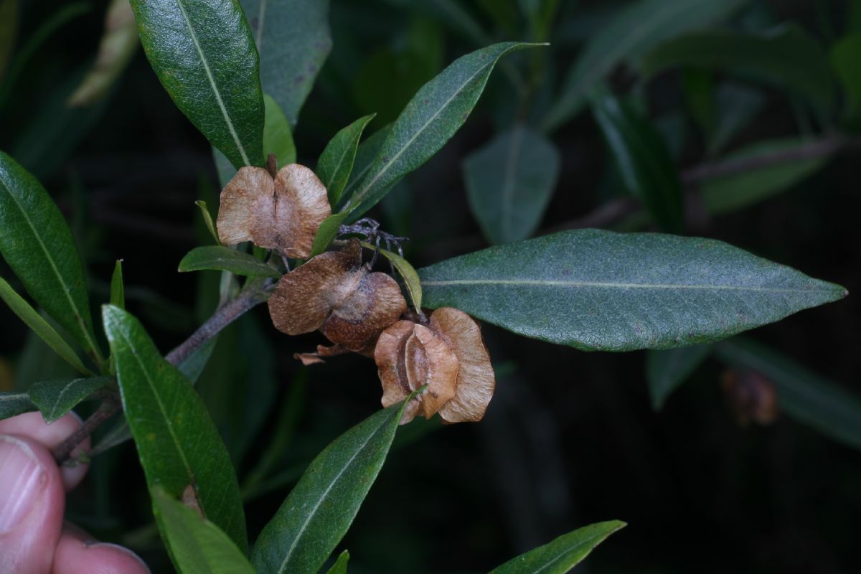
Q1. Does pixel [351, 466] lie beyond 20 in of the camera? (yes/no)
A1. No.

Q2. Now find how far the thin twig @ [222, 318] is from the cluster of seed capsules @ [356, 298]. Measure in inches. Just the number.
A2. 1.0

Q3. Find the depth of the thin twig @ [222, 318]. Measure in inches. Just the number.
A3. 7.6

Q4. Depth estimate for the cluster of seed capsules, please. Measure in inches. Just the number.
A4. 7.2

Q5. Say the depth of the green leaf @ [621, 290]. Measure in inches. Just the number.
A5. 7.4

